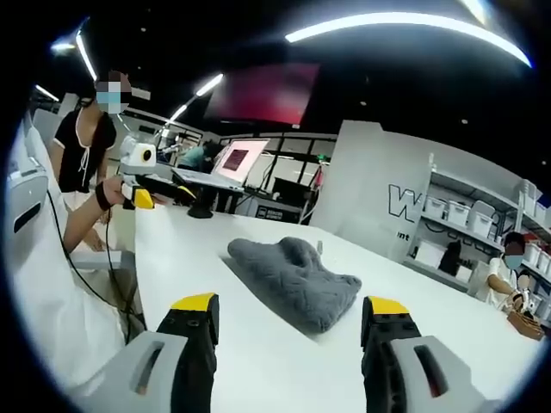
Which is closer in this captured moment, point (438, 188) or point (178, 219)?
point (178, 219)

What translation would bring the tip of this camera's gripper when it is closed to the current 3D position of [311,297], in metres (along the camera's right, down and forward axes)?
(0.026, 0.063, 0.112)

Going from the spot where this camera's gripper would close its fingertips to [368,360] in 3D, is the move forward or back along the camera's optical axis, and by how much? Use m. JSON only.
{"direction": "back", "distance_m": 0.069}

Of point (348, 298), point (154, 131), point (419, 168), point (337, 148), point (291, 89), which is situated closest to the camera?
point (348, 298)

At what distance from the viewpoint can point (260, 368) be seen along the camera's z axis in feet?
0.451

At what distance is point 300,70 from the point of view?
2.045 ft

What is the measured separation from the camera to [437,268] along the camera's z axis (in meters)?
1.674

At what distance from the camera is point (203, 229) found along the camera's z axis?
1.628 feet

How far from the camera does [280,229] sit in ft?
2.842

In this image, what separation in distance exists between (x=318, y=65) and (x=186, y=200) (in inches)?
29.94

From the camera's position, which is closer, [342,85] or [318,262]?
[318,262]

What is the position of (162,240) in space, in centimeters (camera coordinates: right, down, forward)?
(-26.8, 5.6, 32.8)

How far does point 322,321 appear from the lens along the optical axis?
21.2 centimetres

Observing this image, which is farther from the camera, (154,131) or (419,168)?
(154,131)

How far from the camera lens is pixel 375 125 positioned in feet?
8.867

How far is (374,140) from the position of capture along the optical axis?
272.0 centimetres

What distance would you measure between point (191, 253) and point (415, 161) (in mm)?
3250

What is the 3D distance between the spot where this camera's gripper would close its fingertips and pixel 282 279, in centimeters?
15.1

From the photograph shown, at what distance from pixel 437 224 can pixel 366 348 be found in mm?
3023

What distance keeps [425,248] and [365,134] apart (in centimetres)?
214.9

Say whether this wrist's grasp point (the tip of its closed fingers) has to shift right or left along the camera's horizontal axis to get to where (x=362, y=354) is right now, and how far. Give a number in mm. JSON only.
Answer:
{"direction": "right", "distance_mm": 98}

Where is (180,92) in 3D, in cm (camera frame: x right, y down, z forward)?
(-256.0, -298.8, 313.2)

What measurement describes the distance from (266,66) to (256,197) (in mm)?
1820

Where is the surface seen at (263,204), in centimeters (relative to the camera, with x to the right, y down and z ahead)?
(-30.5, -14.3, 247.2)

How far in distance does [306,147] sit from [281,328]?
4376 millimetres

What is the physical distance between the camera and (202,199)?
66.2 centimetres

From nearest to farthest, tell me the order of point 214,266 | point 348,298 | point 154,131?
point 348,298, point 214,266, point 154,131
